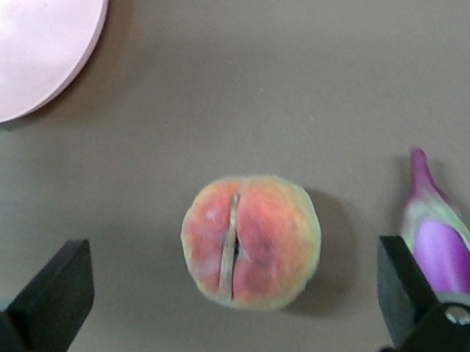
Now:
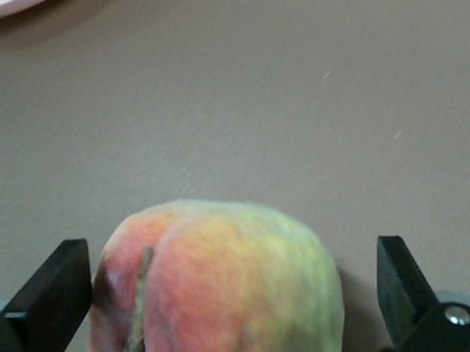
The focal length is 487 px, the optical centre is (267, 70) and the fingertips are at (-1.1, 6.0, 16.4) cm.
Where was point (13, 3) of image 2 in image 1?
[60, 86]
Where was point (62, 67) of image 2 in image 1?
[100, 125]
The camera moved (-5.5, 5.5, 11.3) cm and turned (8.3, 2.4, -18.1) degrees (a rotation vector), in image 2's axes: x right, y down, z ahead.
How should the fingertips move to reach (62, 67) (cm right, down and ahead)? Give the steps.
Same point in image 1: (100, 125)
Lens distortion: small
Without the rotation = (100, 125) rotated by (-8.3, -2.4, 18.1) degrees = (53, 138)
Parallax in y = 138 - 67 = 71 px
Pixels from centre = 138 - 70 = 68 px
Depth = (focal length * move down - pixels from centre * move ahead) / parallax = (487 * 5.5 - 68 * 11.3) / 71 = (2678.5 - 768.4) / 71 = 1910.1 / 71 = 26.9 cm
Right of the camera = (x - centre x) * depth / focal length = (62 - 267) * 26.9 / 487 = -11.3 cm
Down from the camera = (y - centre y) * depth / focal length = (67 - 70) * 26.9 / 487 = -0.2 cm
Offset = (right, down, depth) - fingertips = (-11.3, -0.2, 26.9) - (-1.1, 6.0, 16.4) = (-10.2, -6.2, 10.5) cm
Would closing now pinch that exact spot? no
